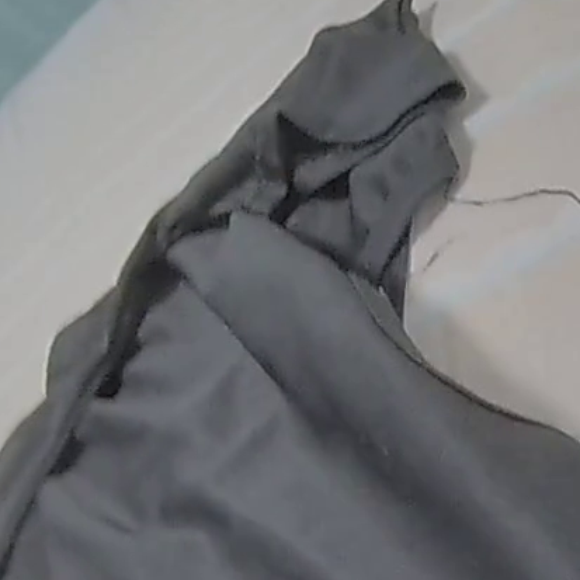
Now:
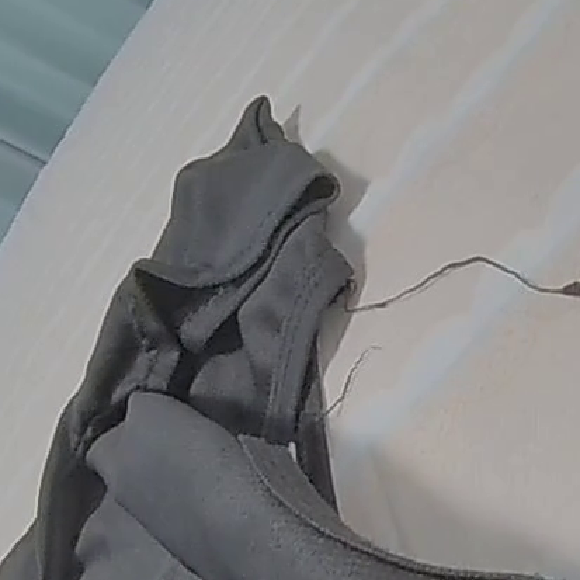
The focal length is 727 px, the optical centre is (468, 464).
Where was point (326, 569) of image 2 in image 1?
[410, 385]
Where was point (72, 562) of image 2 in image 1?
[133, 342]
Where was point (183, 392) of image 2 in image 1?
[282, 221]
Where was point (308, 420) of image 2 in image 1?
[394, 275]
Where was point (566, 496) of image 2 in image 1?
out of view
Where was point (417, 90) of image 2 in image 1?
[550, 32]
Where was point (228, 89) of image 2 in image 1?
out of view
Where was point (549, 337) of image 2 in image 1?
out of view
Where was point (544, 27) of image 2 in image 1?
out of view
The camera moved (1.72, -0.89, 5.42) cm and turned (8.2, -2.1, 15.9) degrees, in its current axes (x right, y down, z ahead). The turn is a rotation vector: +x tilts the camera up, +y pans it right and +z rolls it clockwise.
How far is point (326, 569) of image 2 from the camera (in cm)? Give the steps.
In image 1: (410, 385)
Lens distortion: small
Corrected for the turn = (410, 385) rotated by (-8.2, 2.1, -15.9) degrees = (432, 503)
Shift in x = 432 - 326 = 106 px
Pixels from centre = 432 - 468 = -36 px
Depth = (focal length × move right - pixels from centre × move ahead) / shift = (727 × 1.72 - (-36) × 5.42) / 106 = (1250.44 - (-195.12)) / 106 = 1445.56 / 106 = 13.6 cm
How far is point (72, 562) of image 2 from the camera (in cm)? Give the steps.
In image 1: (133, 342)
Lens distortion: too large to triangulate
Depth ≈ 30.5 cm
